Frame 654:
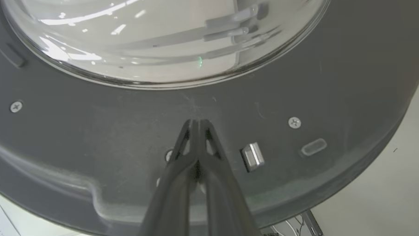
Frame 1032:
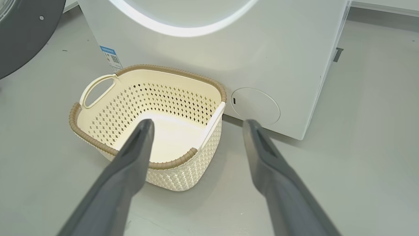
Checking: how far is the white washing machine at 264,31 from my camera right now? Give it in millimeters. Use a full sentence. Along the camera's viewing axis, the white washing machine at 264,31 is 378 mm out.
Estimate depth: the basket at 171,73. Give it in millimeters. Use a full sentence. By my estimate, the basket at 171,73 is 514 mm from the camera.
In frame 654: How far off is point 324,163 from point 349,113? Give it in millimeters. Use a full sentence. The distance from point 349,113 to point 324,163 is 38 mm.
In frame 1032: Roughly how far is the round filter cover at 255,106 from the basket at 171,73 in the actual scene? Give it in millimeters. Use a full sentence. The estimated distance from the basket at 171,73 to the round filter cover at 255,106 is 200 mm.
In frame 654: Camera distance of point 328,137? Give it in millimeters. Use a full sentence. By my estimate, point 328,137 is 148 mm from the camera.
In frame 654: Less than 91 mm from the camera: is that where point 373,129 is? no
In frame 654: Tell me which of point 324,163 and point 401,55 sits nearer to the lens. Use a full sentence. Measured from the camera, the closer of point 324,163 and point 401,55 is point 324,163.
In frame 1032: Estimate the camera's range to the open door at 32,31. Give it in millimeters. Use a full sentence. The open door at 32,31 lies at roughly 411 mm from the camera.
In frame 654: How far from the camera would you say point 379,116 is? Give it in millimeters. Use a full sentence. From where the picture was taken, point 379,116 is about 156 mm away.
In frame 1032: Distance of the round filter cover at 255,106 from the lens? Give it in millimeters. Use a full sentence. The round filter cover at 255,106 has a depth from the camera of 501 mm.
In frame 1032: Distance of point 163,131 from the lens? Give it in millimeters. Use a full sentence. By my estimate, point 163,131 is 579 mm from the camera.
